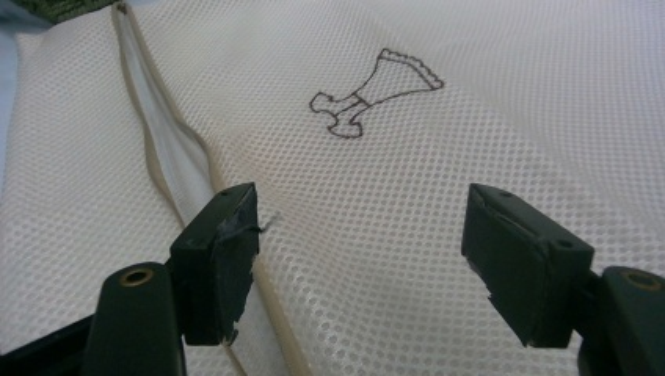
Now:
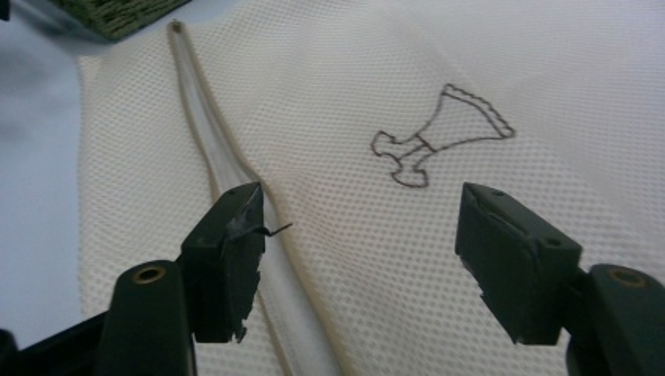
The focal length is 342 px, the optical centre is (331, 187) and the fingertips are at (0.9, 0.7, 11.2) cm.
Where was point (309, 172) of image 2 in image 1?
[247, 129]
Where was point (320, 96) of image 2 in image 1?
[262, 64]
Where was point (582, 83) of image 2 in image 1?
[509, 45]
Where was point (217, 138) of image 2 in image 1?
[157, 104]
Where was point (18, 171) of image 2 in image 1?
out of view
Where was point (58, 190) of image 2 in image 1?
out of view
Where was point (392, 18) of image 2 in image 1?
out of view
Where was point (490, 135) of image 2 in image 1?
[421, 88]
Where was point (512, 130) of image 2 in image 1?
[441, 82]
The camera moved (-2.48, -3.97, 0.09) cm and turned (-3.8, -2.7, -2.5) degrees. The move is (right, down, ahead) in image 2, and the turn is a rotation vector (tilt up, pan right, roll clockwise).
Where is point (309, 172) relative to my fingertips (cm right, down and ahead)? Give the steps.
Same point in image 1: (247, 129)
Lens distortion: small
With the camera's turn undone = (247, 129) rotated by (3.8, 2.7, 2.5) degrees = (266, 103)
Shift in y = 103 - 172 = -69 px
Pixels from centre = 103 - 187 = -84 px
Depth = (focal length · move down - pixels from centre · move ahead) / shift = (342 · (-3.97) - (-84) · 0.09) / (-69) = (-1357.74 - (-7.56)) / (-69) = -1350.18 / (-69) = 19.6 cm
Right of the camera = (x - centre x) · depth / focal length = (309 - 331) · 19.6 / 342 = -1.3 cm
Down from the camera = (y - centre y) · depth / focal length = (172 - 187) · 19.6 / 342 = -0.9 cm
Offset = (right, down, depth) - fingertips = (-1.3, -0.9, 19.6) - (0.9, 0.7, 11.2) = (-2.2, -1.6, 8.4) cm
Between the fingers? no
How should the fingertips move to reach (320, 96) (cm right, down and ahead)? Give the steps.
Same point in image 1: (262, 64)
Lens distortion: small
With the camera's turn undone = (262, 64) rotated by (3.8, 2.7, 2.5) degrees = (283, 36)
Shift in y = 36 - 96 = -60 px
Pixels from centre = 36 - 187 = -151 px
Depth = (focal length · move down - pixels from centre · move ahead) / shift = (342 · (-3.97) - (-151) · 0.09) / (-60) = (-1357.74 - (-13.59)) / (-60) = -1344.15 / (-60) = 22.4 cm
Right of the camera = (x - centre x) · depth / focal length = (320 - 331) · 22.4 / 342 = -0.7 cm
Down from the camera = (y - centre y) · depth / focal length = (96 - 187) · 22.4 / 342 = -6.0 cm
Offset = (right, down, depth) - fingertips = (-0.7, -6.0, 22.4) - (0.9, 0.7, 11.2) = (-1.6, -6.7, 11.2) cm
Between the fingers? no
